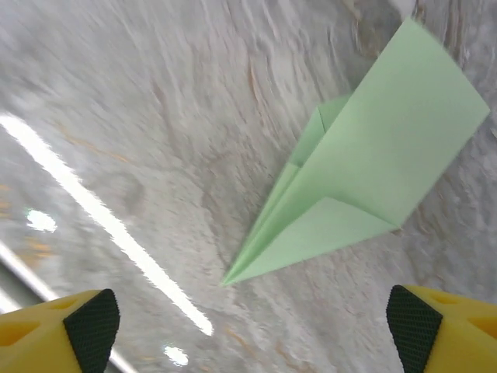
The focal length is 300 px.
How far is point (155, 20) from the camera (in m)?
0.177
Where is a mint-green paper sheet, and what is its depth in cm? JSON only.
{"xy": [375, 147], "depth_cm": 18.5}
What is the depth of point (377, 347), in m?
0.225
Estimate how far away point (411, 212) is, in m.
0.212
